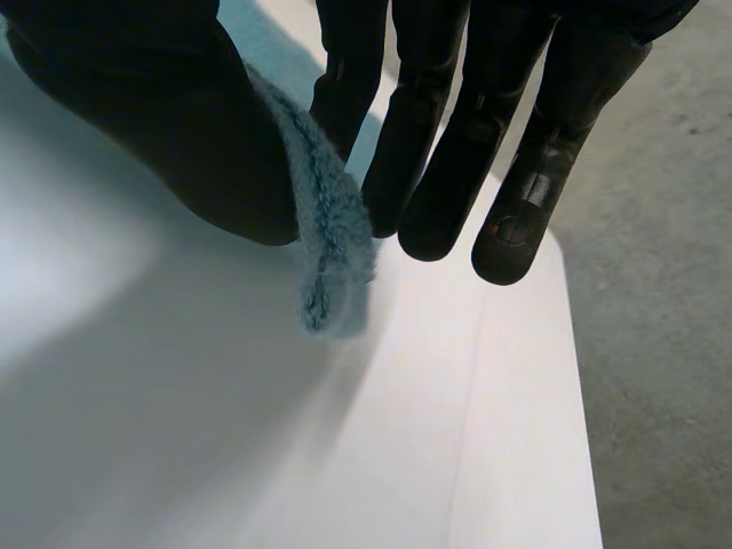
How much further away from here is the spot at pixel (x=670, y=356) than the spot at pixel (x=472, y=365)? (Unit: millimeters) Digits only.
406

The spot at pixel (x=599, y=236) is how far from the camera? (Unit: millimeters) Digits only.
660

How far would I have to move to get from the spot at pixel (x=381, y=388) to the spot at pixel (x=472, y=365) in a straight line? (Unit: millimeters) Digits only.
98

